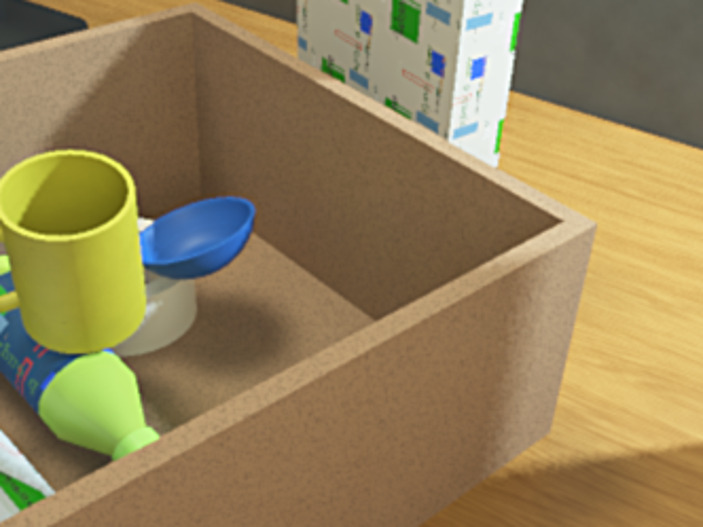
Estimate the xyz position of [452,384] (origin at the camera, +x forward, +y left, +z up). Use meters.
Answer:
(0.569, -0.056, -0.067)

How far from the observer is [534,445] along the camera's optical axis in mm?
685

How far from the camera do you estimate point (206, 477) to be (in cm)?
45.6

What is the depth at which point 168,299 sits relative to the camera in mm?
729

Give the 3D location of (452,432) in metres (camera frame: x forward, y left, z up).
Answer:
(0.597, -0.059, -0.099)

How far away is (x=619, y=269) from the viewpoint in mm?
857

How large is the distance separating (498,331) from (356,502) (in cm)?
12.3

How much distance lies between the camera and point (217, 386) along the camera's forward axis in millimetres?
716

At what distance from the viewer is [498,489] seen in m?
0.652

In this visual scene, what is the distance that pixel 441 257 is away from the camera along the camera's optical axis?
69.5cm

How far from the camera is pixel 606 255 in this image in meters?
0.874

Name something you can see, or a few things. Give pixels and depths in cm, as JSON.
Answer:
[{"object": "bowl", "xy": [197, 235], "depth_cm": 76.2}, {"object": "mug", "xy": [62, 274], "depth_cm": 59.0}]
